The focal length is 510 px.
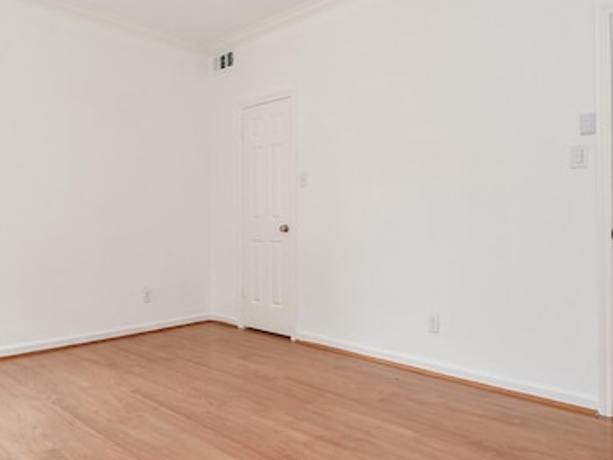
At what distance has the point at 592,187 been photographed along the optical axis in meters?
3.05

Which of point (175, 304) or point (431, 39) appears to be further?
point (175, 304)

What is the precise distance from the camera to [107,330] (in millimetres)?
4528

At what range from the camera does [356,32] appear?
4.11 meters

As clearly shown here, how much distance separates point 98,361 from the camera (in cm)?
384

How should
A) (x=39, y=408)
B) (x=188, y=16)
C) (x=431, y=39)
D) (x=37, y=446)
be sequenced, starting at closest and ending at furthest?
1. (x=37, y=446)
2. (x=39, y=408)
3. (x=431, y=39)
4. (x=188, y=16)

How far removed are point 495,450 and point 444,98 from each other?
7.36ft

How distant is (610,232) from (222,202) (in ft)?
11.5

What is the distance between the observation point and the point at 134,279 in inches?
187

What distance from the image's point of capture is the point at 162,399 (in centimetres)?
306

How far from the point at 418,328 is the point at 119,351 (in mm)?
2407

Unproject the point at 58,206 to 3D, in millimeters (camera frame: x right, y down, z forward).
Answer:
(-2132, -202, 4183)

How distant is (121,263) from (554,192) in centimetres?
357

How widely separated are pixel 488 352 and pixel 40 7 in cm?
432

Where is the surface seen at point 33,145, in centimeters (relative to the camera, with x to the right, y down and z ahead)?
(-226, -70, 401)

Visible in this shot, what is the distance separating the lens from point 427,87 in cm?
372

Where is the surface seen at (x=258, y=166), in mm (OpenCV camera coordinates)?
(-484, -626, 4956)

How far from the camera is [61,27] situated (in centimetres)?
415

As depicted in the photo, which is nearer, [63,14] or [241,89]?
[63,14]

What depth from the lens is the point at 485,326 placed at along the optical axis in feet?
11.4

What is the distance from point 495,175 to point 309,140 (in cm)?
166

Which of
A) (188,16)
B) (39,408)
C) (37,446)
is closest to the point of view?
(37,446)

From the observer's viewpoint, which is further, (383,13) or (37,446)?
(383,13)
